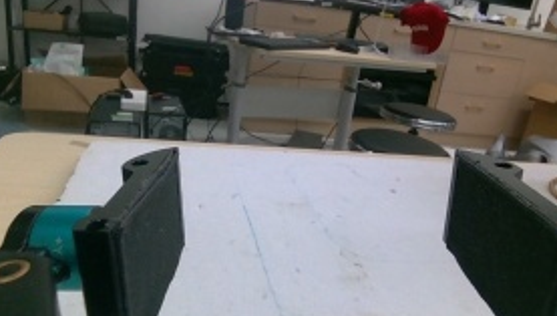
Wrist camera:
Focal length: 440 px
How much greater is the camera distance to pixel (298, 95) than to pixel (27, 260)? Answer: Just about 199.4 centimeters.
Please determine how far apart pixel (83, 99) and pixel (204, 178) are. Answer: approx 227.5 centimeters
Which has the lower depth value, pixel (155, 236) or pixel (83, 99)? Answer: Pretty sure it's pixel (155, 236).
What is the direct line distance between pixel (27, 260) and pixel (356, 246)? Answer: I get 25.5 centimeters.
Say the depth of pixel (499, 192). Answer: Somewhere near 8.6 centimeters.
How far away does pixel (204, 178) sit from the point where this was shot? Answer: It's about 37.6 centimeters away.
